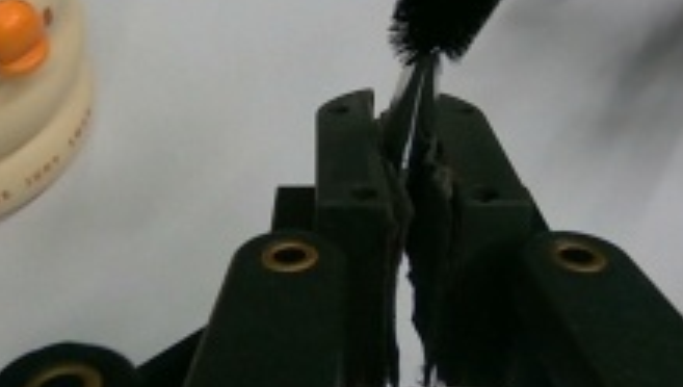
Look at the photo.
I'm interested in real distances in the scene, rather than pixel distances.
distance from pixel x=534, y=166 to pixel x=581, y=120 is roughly 41 mm
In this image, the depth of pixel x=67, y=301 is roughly 231 mm.
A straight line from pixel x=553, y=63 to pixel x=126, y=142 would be 207 mm long.
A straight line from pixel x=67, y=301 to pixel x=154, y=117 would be 81 mm long.
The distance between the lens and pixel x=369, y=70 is 308 mm.
